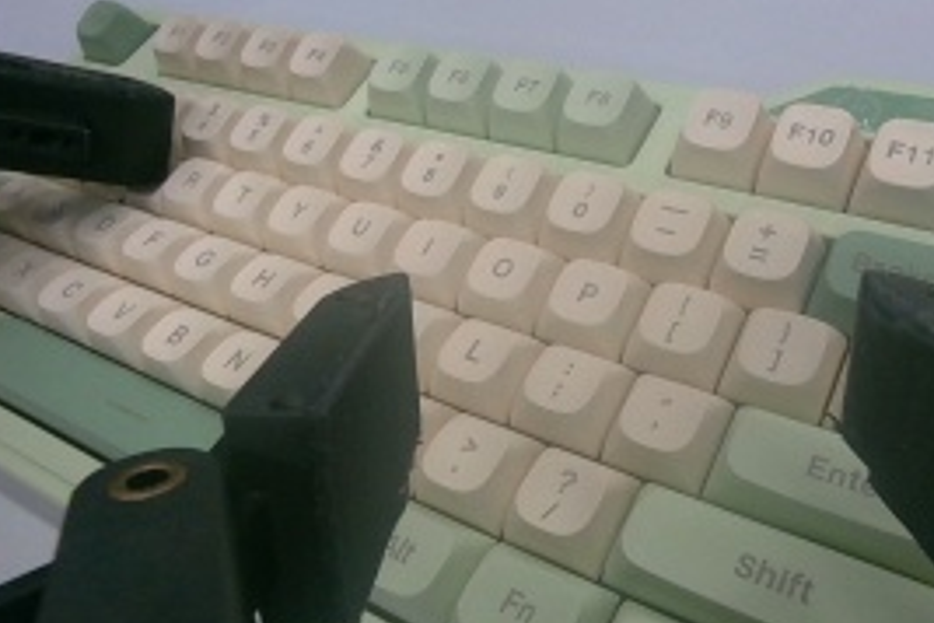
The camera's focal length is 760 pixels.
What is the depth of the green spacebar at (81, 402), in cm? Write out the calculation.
Physical span ≈ 1.7 cm
Endpoints: (66, 434), (103, 359)
Span in pixels = √((103 − 66)² + (434 − 359)²) = 84 px
Depth = focal length × physical span / span in pixels = 760 × 1.7 / 84 = 15.4 cm
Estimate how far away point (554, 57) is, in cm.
24.7
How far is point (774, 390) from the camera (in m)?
0.127
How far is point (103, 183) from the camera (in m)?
0.187
